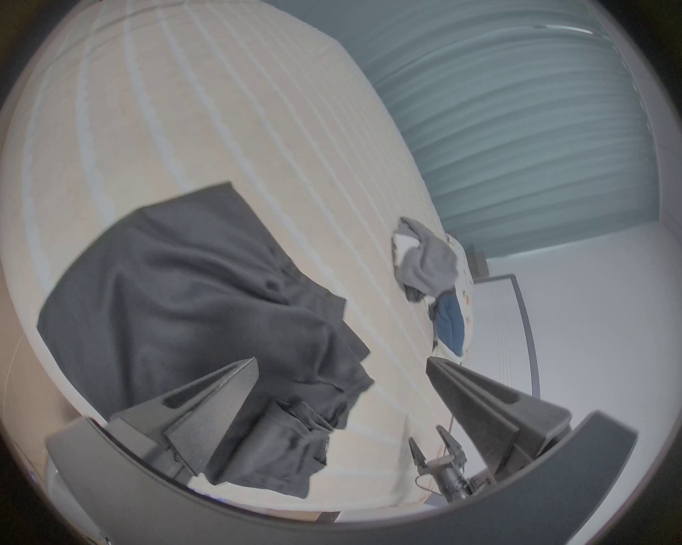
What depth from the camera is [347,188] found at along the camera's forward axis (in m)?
0.337

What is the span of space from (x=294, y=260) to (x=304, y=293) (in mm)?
42

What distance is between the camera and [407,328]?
430 millimetres

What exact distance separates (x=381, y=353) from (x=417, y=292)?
0.194 meters

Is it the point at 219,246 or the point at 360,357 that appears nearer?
the point at 219,246

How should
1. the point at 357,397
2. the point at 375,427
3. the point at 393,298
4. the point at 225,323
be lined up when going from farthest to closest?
the point at 393,298 → the point at 375,427 → the point at 357,397 → the point at 225,323

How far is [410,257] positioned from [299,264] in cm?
27.8

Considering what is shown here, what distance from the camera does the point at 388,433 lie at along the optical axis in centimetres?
30.4

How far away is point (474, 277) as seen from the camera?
50.78 inches

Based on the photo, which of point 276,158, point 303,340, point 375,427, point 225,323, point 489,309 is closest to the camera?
point 225,323

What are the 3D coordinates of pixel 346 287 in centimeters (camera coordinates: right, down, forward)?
(1.0, 2.3, 28.3)

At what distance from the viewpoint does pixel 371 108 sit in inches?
24.20

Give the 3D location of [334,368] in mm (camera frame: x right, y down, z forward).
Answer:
(-6, 121, 217)

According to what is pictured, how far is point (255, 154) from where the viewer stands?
0.649 feet

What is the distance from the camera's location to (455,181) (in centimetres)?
117.5

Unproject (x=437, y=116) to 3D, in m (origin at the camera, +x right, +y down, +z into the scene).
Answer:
(0.684, -1.094, 0.941)

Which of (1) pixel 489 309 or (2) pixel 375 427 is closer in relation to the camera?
(2) pixel 375 427

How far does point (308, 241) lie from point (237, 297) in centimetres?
12.4

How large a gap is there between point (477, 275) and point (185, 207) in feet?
5.597

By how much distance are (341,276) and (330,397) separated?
170 mm

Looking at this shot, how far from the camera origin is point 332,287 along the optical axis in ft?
0.856

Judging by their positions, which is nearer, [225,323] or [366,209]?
[225,323]

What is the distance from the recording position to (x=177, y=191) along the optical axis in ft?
0.421
